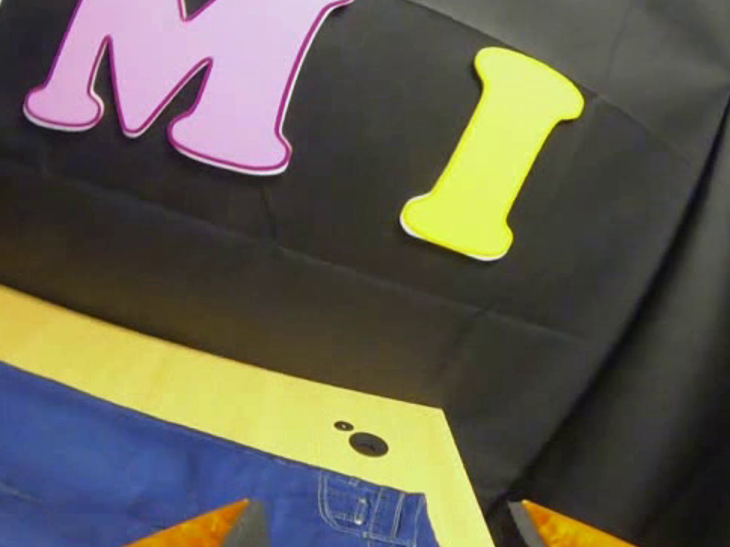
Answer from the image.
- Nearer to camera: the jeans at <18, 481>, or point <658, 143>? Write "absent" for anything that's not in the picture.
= jeans at <18, 481>
